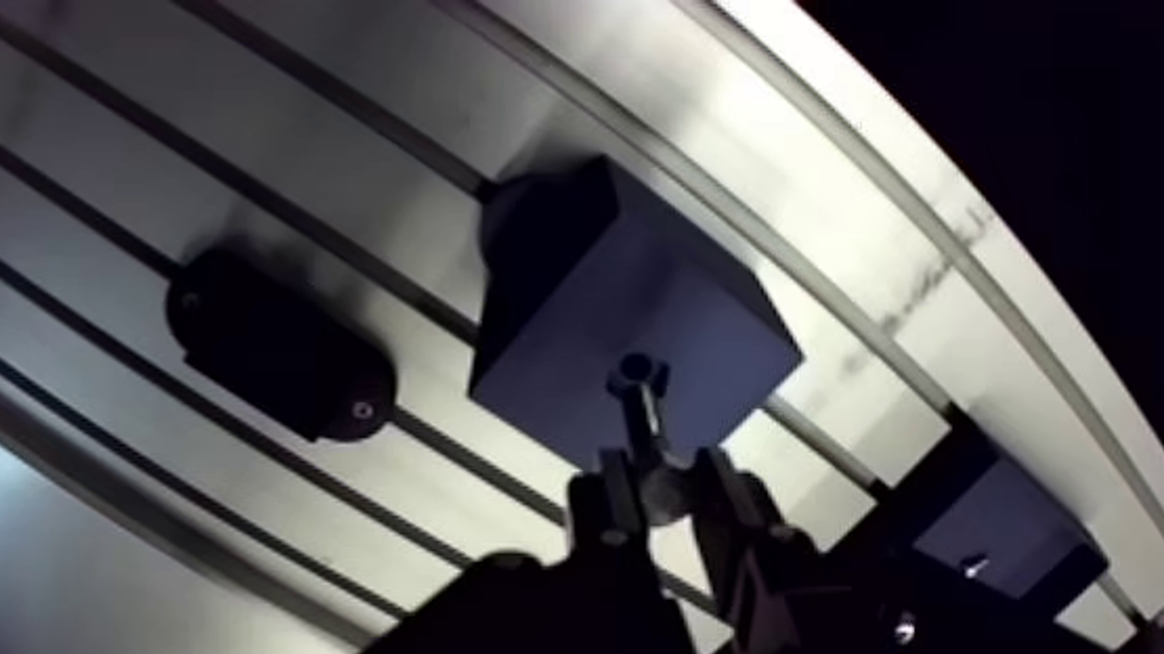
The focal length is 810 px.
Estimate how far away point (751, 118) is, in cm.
26.4
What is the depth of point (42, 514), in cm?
35.7
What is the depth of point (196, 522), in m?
0.373
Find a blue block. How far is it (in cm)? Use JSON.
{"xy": [569, 294], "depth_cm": 22.7}
